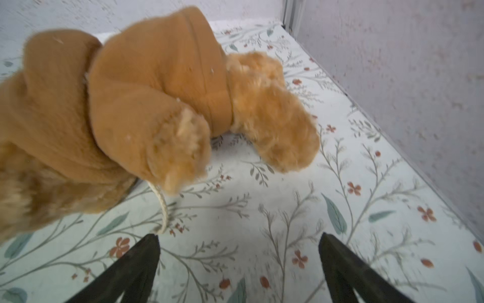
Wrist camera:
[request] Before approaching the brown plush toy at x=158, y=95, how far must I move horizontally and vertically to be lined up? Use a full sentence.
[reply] To center the brown plush toy at x=158, y=95 on the tool axis, the gripper moves 48 millimetres to the left and 70 millimetres up.
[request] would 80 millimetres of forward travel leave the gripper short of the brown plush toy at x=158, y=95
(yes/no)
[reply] No.
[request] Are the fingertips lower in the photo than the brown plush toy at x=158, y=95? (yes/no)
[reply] Yes.
